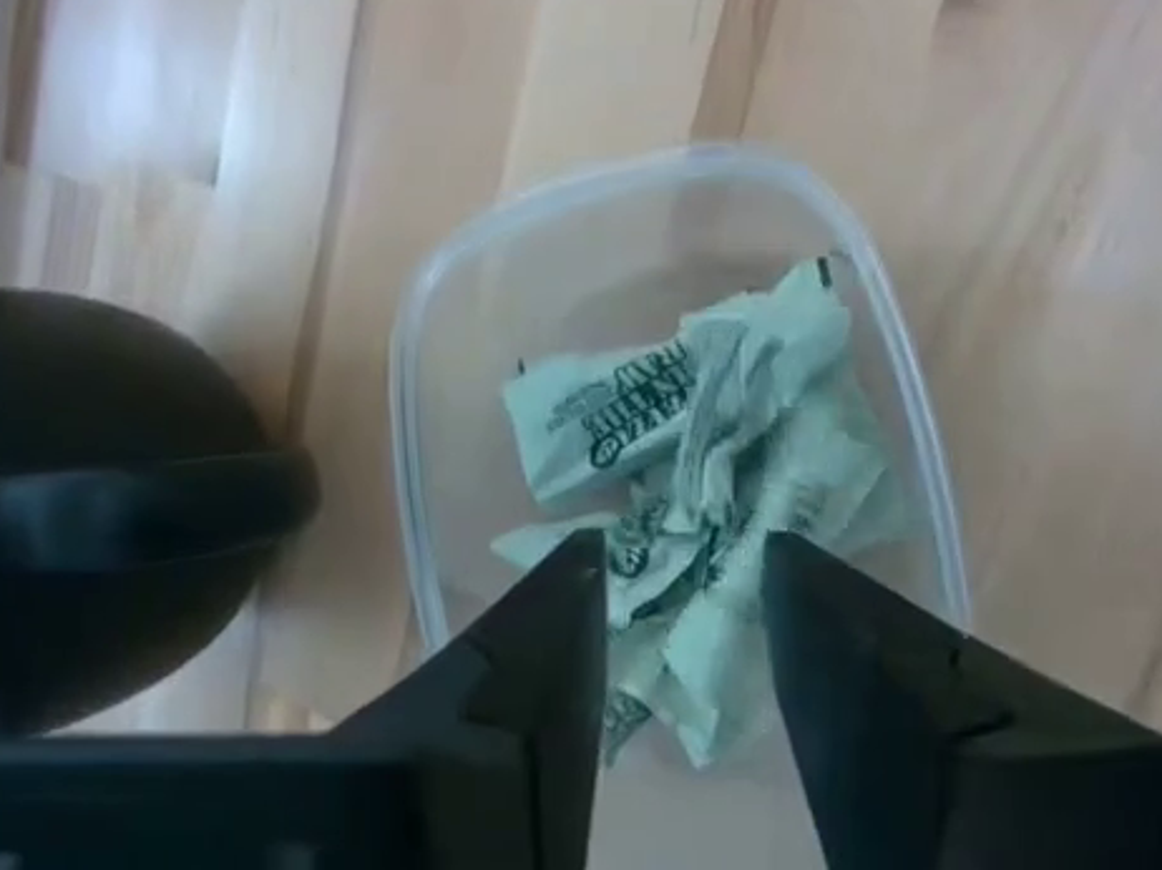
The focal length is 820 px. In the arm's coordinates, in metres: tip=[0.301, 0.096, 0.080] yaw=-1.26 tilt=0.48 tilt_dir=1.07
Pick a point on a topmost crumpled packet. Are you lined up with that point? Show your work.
Topmost crumpled packet: at (685, 531)
Spot straight below the gripper: (753, 523)
Offset right in the picture: about -0.013 m
Offset up in the picture: about -0.001 m
Picture right, in the arm's axes = (cos(yaw), sin(yaw)) = (cos(-1.26), sin(-1.26)) = (0.306, -0.952)
Picture up, in the arm's axes = (-sin(yaw), cos(yaw)) = (0.952, 0.306)
Move = offset right * picture right + offset up * picture up = -0.013 * (0.306, -0.952) + (-0.001) * (0.952, 0.306) = (-0.005, 0.012) m
New position = tip + move = (0.301, 0.096) + (-0.005, 0.012) = (0.296, 0.108) m
Distance to move = sqrt((-0.005)^2 + 0.012^2) = 0.013 m
Lined up (within 0.02 m)? 0.013 < 0.02, so yes
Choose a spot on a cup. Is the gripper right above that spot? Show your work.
Cup: at (3, 516)
Spot straight below the gripper: (753, 523)
Offset right in the picture: about -0.116 m
Offset up in the picture: about 0.004 m
Picture right, in the arm's axes = (cos(yaw), sin(yaw)) = (cos(-1.26), sin(-1.26)) = (0.306, -0.952)
Picture up, in the arm's axes = (-sin(yaw), cos(yaw)) = (0.952, 0.306)
Move = offset right * picture right + offset up * picture up = -0.116 * (0.306, -0.952) + 0.004 * (0.952, 0.306) = (-0.032, 0.112) m
New position = tip + move = (0.301, 0.096) + (-0.032, 0.112) = (0.269, 0.208) m
Distance to move = sqrt((-0.032)^2 + 0.112^2) = 0.116 m
Lined up (within 0.02 m)? 0.116 >= 0.02, so no
